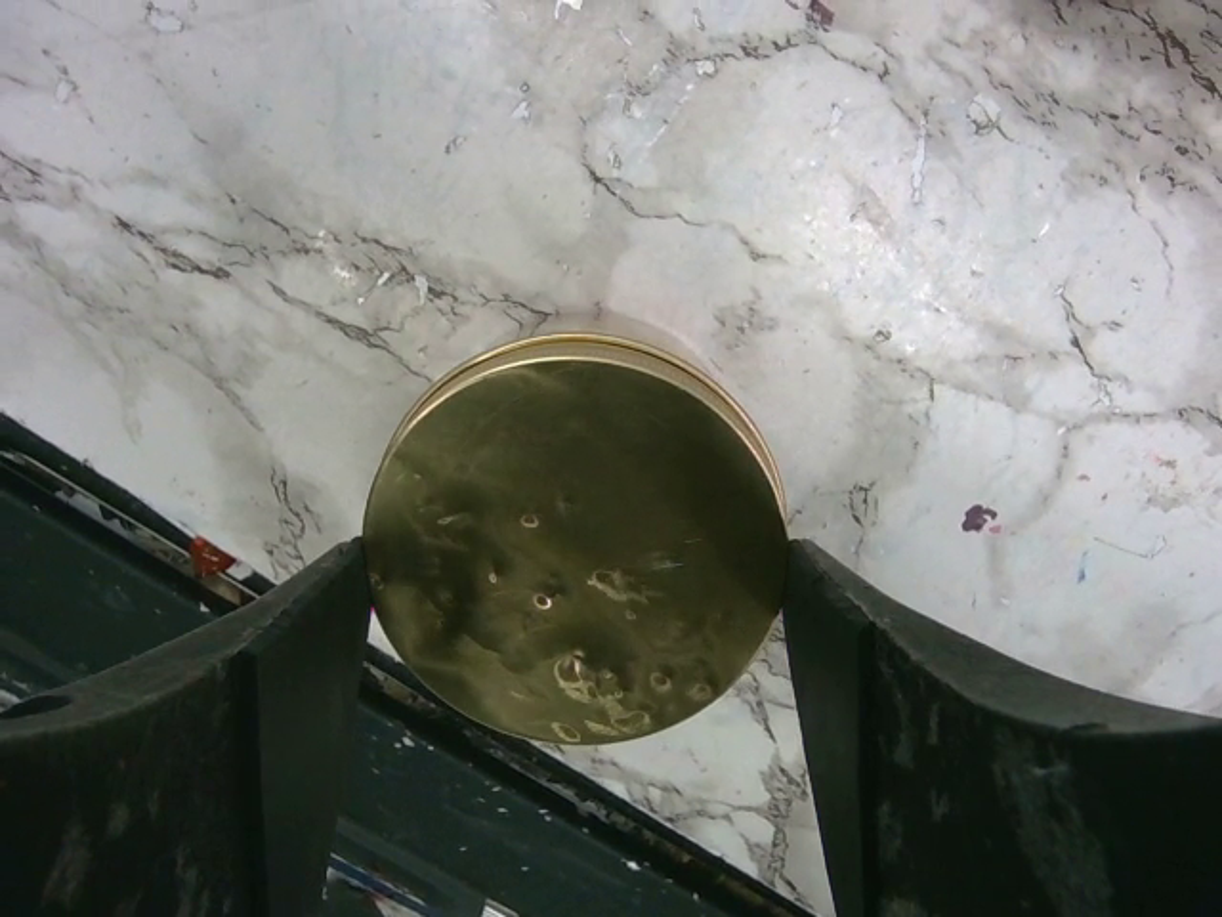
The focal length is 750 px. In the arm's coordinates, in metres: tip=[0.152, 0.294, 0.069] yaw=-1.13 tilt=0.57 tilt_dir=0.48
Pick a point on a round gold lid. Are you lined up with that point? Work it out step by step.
Round gold lid: pixel (575, 516)
Where the gripper would land: (587, 561)
Error right in the image ≈ -0.002 m
Error up in the image ≈ 0.013 m
Image right, in the arm's axes = (cos(yaw), sin(yaw)) = (cos(-1.13), sin(-1.13)) = (0.427, -0.904)
Image up, in the arm's axes = (-sin(yaw), cos(yaw)) = (0.904, 0.427)
Move = error right · image right + error up · image up = -0.002 · (0.427, -0.904) + 0.013 · (0.904, 0.427) = (0.011, 0.007) m
New position = tip + move = (0.152, 0.294) + (0.011, 0.007) = (0.163, 0.301) m
Length of the move = √(0.011² + 0.007²) = 0.013 m
Lined up (within 0.02 m)? 0.013 < 0.02, so yes
